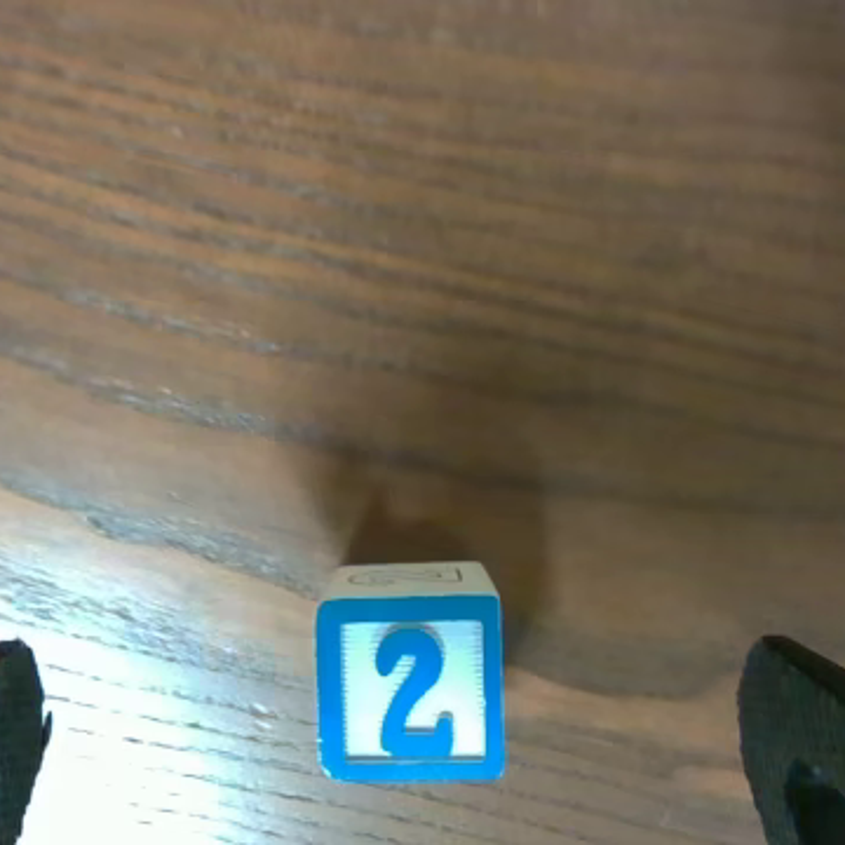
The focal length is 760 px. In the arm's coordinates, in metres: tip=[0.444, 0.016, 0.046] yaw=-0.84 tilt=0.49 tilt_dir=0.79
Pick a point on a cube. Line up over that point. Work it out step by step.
Cube: pixel (411, 613)
Where the gripper would land: (384, 648)
Offset right in the image: about 0.005 m
Offset up in the image: about 0.005 m
Image right, in the arm's axes = (cos(yaw), sin(yaw)) = (cos(-0.84), sin(-0.84)) = (0.667, -0.745)
Image up, in the arm's axes = (-sin(yaw), cos(yaw)) = (0.745, 0.667)
Move = offset right * image right + offset up * image up = 0.005 * (0.667, -0.745) + 0.005 * (0.745, 0.667) = (0.007, 0.000) m
Target = tip + move = (0.444, 0.016) + (0.007, 0.000) = (0.451, 0.016) m
Length of the move = sqrt(0.007^2 + 0.000^2) = 0.007 m
Lined up before moving (within 0.02 m)? 0.007 < 0.02, so yes
